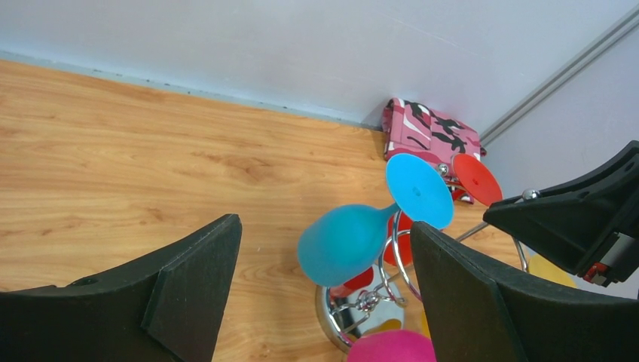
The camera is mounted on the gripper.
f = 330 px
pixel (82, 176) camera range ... 41.3 cm.
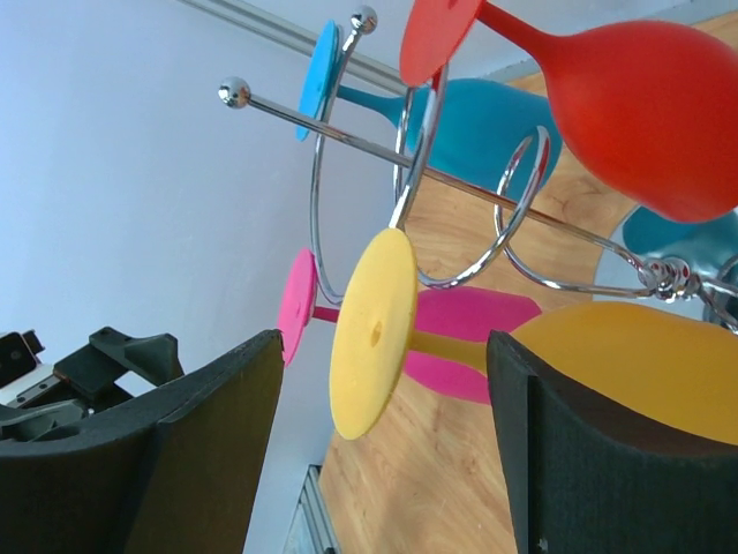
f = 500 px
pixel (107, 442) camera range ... 6.8 cm.
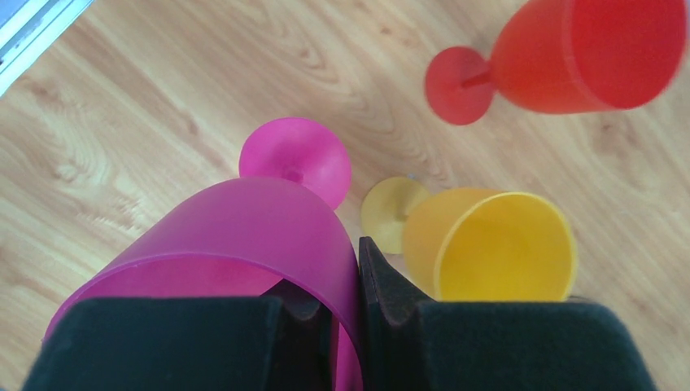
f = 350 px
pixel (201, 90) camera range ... 28.9 cm.
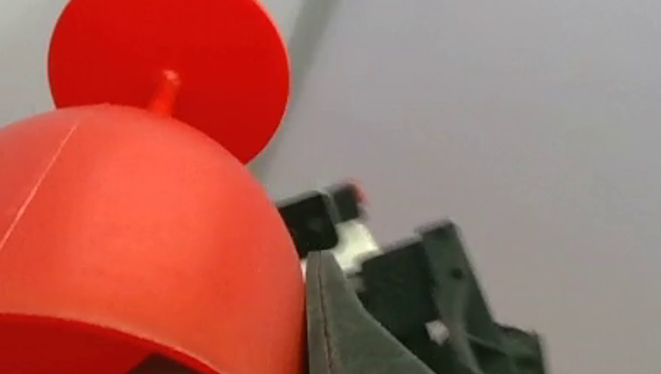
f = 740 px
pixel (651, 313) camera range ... 83.9 cm.
